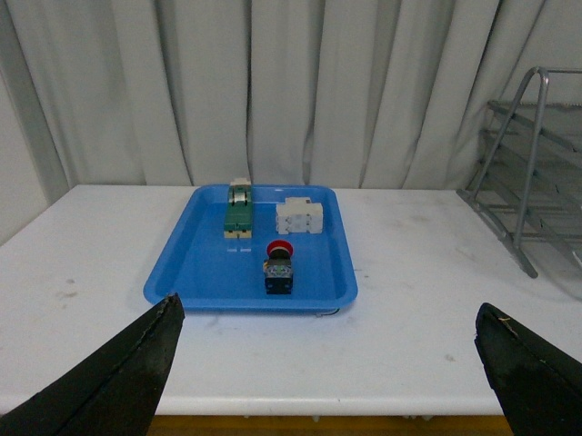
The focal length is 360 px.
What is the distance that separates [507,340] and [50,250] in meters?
0.656

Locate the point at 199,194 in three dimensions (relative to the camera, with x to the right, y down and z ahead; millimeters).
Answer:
(-167, -52, 664)

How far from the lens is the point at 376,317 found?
455 millimetres

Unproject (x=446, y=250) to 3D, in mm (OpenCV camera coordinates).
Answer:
(249, 43, 578)

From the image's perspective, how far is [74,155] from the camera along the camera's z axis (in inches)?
28.79

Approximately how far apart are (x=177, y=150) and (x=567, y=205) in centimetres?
64.7

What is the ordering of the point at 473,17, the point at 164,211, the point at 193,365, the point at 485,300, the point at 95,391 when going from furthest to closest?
1. the point at 164,211
2. the point at 473,17
3. the point at 485,300
4. the point at 193,365
5. the point at 95,391

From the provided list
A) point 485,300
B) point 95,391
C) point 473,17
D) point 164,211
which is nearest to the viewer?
point 95,391

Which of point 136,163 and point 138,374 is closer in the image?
point 138,374

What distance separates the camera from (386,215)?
26.43 inches

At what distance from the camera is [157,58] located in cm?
61.2

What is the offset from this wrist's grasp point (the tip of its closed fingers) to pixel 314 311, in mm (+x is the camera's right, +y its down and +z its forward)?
(19, 84, 333)

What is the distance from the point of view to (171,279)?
1.624 feet

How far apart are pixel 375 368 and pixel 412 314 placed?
0.331 ft

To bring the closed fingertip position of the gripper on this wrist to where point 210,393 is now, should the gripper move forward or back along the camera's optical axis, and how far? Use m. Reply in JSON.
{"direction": "forward", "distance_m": 0.262}

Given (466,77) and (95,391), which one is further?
(466,77)

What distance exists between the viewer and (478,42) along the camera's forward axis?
59.0 cm

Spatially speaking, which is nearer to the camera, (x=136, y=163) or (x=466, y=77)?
(x=466, y=77)

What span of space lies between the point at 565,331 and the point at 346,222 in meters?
0.346

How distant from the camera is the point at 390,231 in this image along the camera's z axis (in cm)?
62.6

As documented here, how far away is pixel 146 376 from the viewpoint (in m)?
0.081

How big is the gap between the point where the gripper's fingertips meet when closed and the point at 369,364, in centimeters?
33.0

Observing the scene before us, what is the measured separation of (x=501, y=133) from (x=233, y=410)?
1.924 feet

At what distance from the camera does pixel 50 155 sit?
69.2 cm

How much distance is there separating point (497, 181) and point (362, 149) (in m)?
0.247

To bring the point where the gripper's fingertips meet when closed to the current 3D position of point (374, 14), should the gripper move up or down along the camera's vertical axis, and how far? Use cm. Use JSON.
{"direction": "up", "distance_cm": 35.3}

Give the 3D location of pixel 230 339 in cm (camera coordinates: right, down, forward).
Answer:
(-7.1, 13.6, 42.5)
